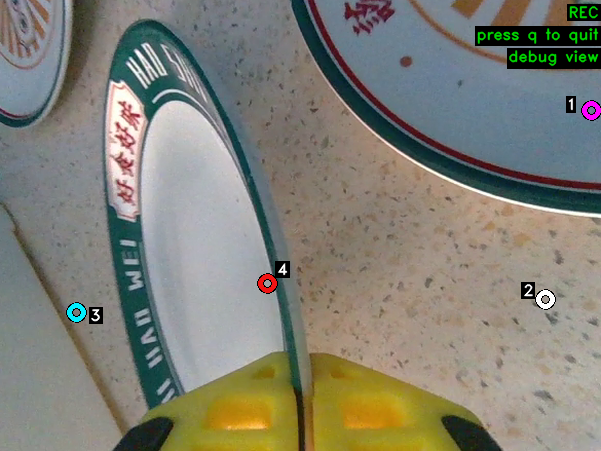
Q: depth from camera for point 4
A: 13.7 centimetres
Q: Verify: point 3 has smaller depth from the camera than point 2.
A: No
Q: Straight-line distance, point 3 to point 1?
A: 28.3 centimetres
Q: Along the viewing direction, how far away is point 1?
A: 9.6 centimetres
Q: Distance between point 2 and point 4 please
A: 8.3 centimetres
